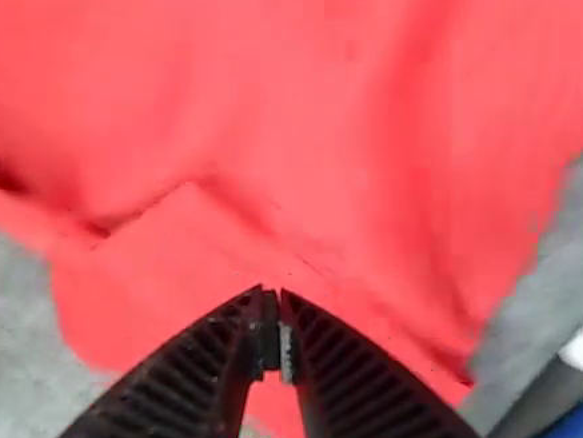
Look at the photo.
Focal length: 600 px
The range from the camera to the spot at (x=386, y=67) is 17 cm.
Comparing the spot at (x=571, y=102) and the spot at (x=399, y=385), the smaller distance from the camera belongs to the spot at (x=399, y=385).
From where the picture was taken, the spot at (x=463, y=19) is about 16 cm away.
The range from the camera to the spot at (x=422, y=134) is 17 cm.
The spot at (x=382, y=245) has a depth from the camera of 18 cm.
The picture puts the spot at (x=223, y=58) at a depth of 17 cm.
